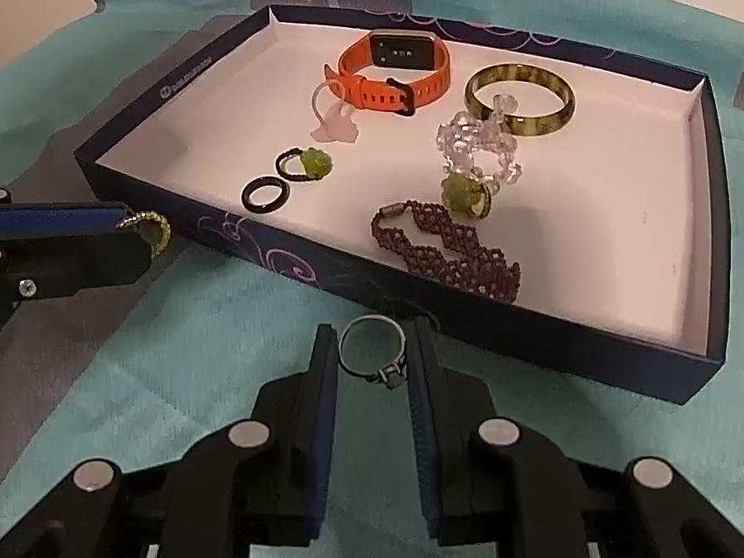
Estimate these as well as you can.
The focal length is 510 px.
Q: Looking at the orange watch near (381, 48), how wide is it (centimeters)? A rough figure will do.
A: Approximately 7 cm
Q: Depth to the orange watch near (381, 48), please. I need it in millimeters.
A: Approximately 301 mm
